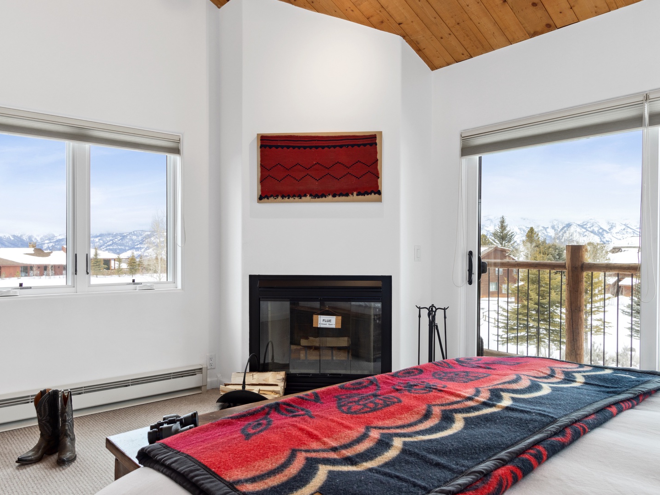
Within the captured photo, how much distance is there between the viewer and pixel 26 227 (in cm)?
290

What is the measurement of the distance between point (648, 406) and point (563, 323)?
1.93 meters

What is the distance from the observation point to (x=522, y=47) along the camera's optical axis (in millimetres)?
3084

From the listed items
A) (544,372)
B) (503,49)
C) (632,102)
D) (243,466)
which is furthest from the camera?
(503,49)

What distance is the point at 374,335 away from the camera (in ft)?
10.4

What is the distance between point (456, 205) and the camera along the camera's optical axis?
350 centimetres

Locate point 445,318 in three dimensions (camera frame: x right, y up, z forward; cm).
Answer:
(89, -54, 343)

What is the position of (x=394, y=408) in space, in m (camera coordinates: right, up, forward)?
(0.16, -0.41, 1.14)

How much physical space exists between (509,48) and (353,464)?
318 centimetres

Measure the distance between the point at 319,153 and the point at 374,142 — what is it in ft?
1.30

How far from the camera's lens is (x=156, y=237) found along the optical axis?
134 inches

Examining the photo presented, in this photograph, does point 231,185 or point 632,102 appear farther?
point 231,185

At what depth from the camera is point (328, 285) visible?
3.19 metres

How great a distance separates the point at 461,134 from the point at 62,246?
3.02m

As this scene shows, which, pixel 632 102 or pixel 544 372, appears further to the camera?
pixel 632 102

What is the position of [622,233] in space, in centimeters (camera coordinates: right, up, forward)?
(176, 8, 272)

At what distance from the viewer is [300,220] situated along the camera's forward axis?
320 centimetres

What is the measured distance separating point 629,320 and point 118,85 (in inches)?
144

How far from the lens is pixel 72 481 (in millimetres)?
2049

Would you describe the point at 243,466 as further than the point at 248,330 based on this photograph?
No

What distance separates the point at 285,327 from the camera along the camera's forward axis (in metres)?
3.21

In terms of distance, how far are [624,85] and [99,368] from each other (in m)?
3.75

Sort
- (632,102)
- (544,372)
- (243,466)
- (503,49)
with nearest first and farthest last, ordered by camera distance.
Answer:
(243,466), (544,372), (632,102), (503,49)
